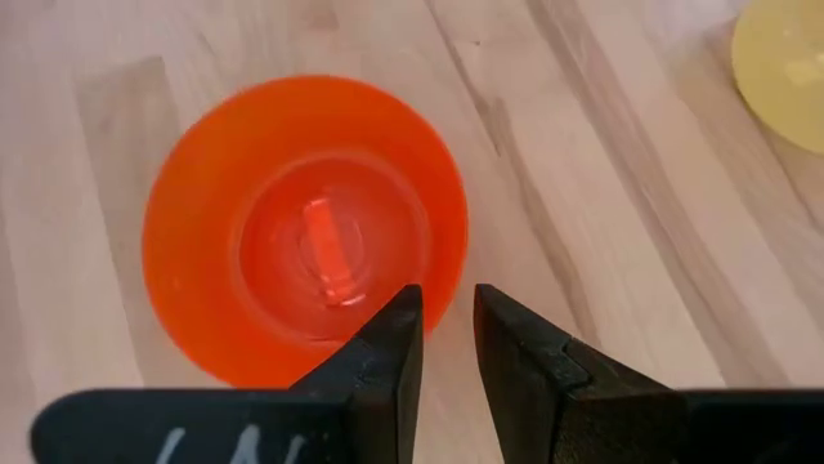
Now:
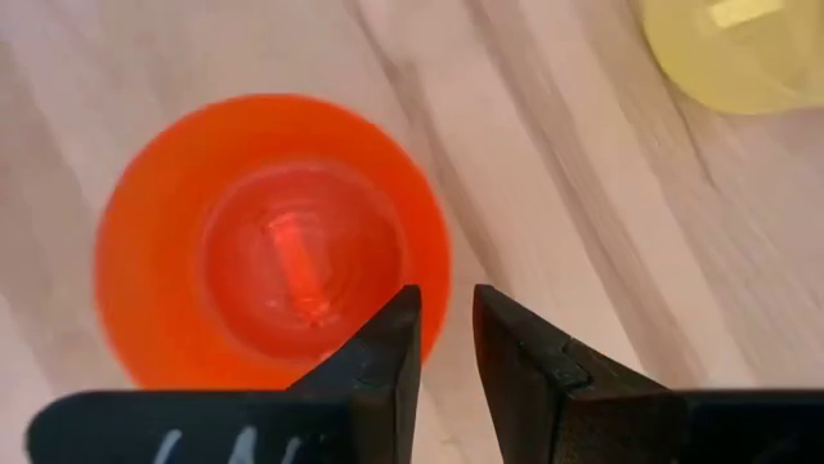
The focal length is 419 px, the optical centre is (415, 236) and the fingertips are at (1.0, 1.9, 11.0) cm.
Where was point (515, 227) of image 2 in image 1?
[599, 255]
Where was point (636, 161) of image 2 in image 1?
[729, 199]
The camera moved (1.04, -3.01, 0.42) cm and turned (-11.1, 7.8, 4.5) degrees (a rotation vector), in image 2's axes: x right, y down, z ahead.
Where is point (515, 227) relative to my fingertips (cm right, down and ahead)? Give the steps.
Match in image 1: (599, 255)
Lens distortion: small
Corrected for the turn = (599, 255) rotated by (11.1, -7.8, -4.5) degrees = (534, 162)
Shift in y = 162 - 227 = -65 px
Pixels from centre = 162 - 236 = -74 px
Depth = (focal length * move down - pixels from centre * move ahead) / shift = (419 * (-3.01) - (-74) * 0.42) / (-65) = (-1261.19 - (-31.08)) / (-65) = -1230.11 / (-65) = 18.9 cm
Right of the camera = (x - centre x) * depth / focal length = (515 - 415) * 18.9 / 419 = 4.5 cm
Down from the camera = (y - centre y) * depth / focal length = (227 - 236) * 18.9 / 419 = -0.4 cm
Offset = (right, down, depth) - fingertips = (4.5, -0.4, 18.9) - (1.0, 1.9, 11.0) = (3.5, -2.3, 7.9) cm
Between the fingers? no
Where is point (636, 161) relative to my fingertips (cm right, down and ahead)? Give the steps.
Match in image 1: (729, 199)
Lens distortion: small
Corrected for the turn = (729, 199) rotated by (11.1, -7.8, -4.5) degrees = (651, 100)
Shift in y = 100 - 161 = -61 px
Pixels from centre = 100 - 236 = -136 px
Depth = (focal length * move down - pixels from centre * move ahead) / shift = (419 * (-3.01) - (-136) * 0.42) / (-61) = (-1261.19 - (-57.12)) / (-61) = -1204.07 / (-61) = 19.7 cm
Right of the camera = (x - centre x) * depth / focal length = (636 - 415) * 19.7 / 419 = 10.4 cm
Down from the camera = (y - centre y) * depth / focal length = (161 - 236) * 19.7 / 419 = -3.5 cm
Offset = (right, down, depth) - fingertips = (10.4, -3.5, 19.7) - (1.0, 1.9, 11.0) = (9.4, -5.4, 8.7) cm
Between the fingers? no
